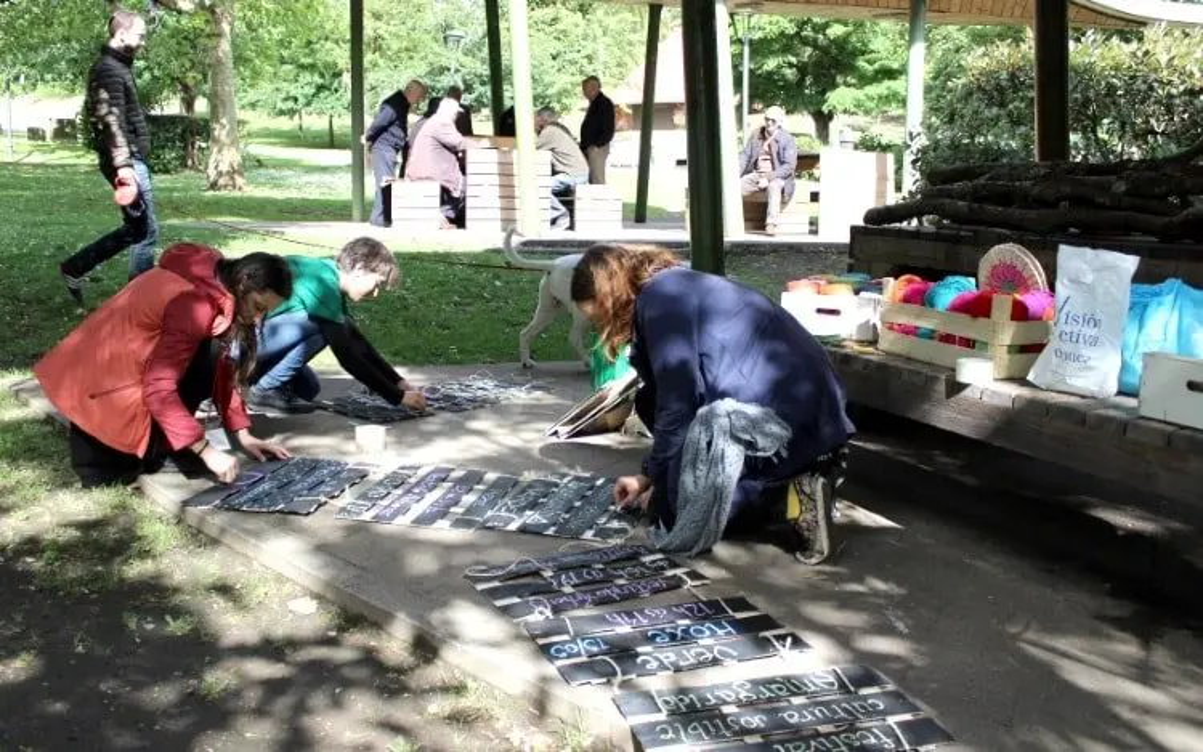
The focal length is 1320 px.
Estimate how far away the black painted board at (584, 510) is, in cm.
484.6
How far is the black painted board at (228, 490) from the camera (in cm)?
510.2
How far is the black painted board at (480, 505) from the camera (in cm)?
498.4
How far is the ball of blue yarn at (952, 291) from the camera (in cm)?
487.9
